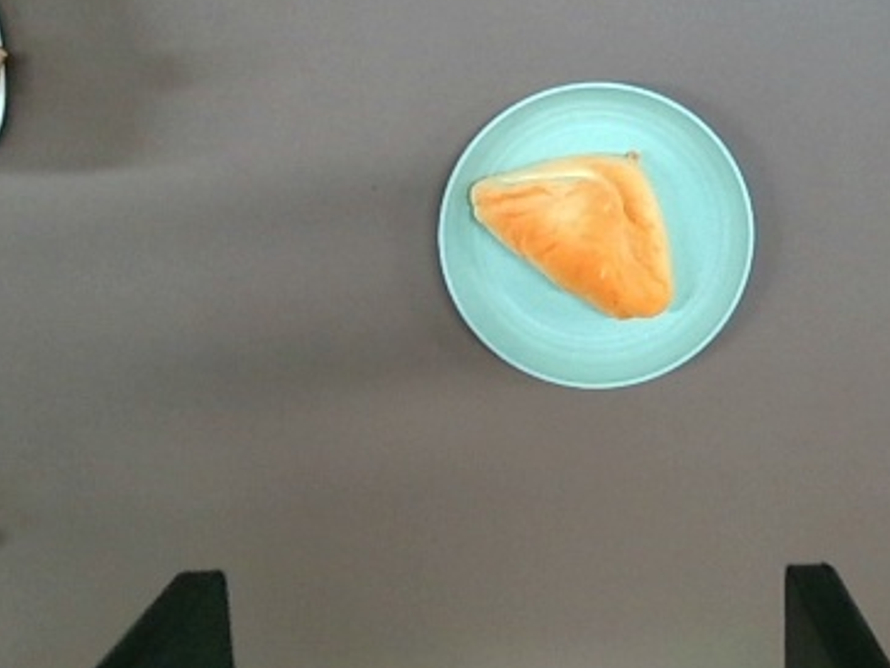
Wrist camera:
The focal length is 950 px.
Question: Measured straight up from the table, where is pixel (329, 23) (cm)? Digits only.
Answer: 0.0

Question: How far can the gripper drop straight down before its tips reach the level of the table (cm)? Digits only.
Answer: 46.4

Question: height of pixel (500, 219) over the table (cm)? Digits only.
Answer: 3.5

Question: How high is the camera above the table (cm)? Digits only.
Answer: 60.3

